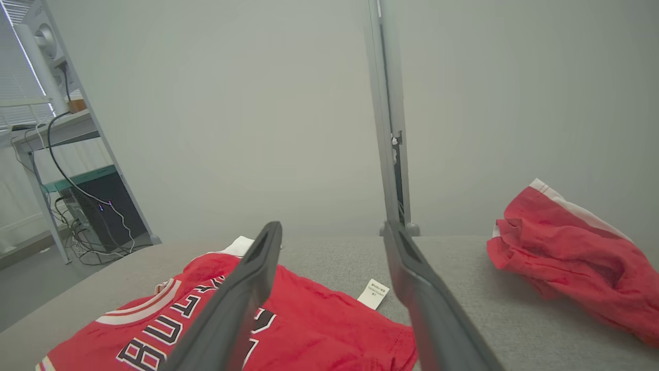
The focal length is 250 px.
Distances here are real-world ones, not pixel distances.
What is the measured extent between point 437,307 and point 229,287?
0.187ft

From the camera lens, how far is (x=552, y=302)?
24.6 centimetres

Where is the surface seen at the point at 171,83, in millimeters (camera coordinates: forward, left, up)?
(747, 468, 301)

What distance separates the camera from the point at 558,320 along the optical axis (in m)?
0.226

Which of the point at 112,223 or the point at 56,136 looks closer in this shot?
the point at 56,136

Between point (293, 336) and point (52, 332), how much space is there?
15.56 inches

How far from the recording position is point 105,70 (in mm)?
795

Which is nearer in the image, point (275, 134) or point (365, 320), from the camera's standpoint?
point (365, 320)

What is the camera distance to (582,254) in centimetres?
21.3

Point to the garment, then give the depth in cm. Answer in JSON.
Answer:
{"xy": [288, 330], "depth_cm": 25.1}

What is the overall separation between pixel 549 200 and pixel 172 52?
2.975 feet

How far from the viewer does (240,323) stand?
2.61 inches

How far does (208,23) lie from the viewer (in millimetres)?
653

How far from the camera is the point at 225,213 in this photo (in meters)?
0.878

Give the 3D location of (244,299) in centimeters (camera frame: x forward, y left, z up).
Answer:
(7.2, 2.4, -3.2)

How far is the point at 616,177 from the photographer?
52.5 cm

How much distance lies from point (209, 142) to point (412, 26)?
640 mm

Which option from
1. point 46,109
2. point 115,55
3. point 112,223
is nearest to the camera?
point 115,55
